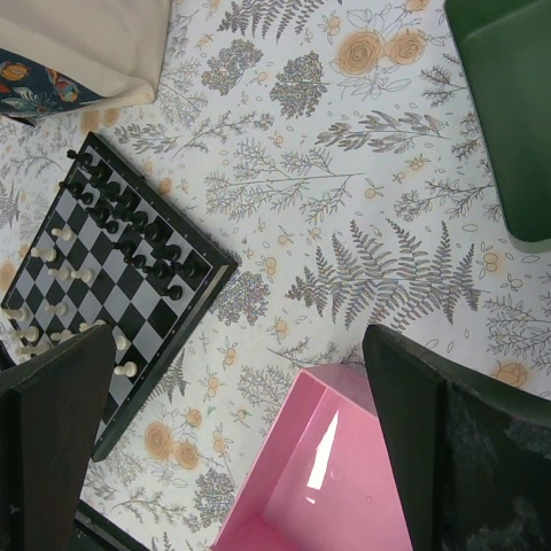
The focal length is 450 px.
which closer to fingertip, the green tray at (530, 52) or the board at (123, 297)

the green tray

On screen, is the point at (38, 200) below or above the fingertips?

above

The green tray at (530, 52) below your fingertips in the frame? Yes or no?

no

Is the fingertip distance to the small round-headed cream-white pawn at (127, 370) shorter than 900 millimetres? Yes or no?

yes

